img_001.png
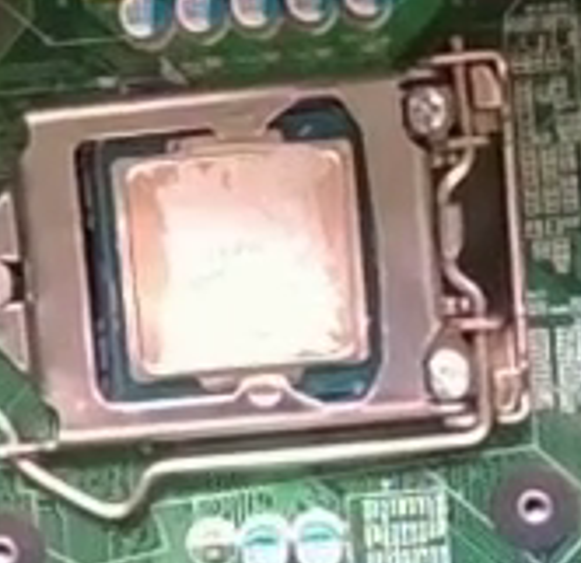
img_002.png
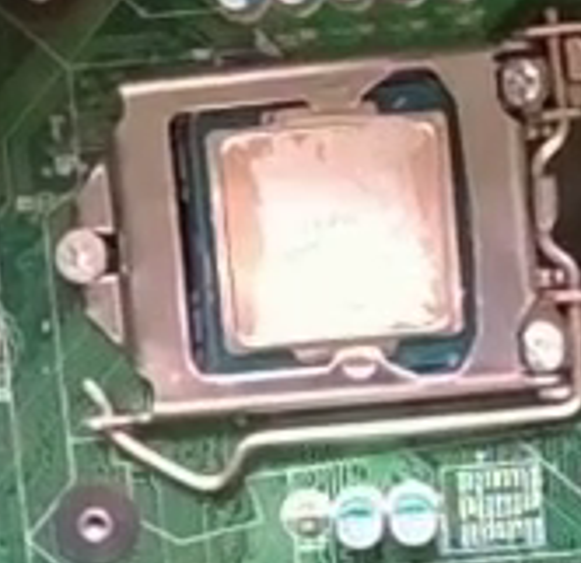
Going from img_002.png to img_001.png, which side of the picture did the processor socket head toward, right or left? left
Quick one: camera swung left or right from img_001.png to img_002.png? left
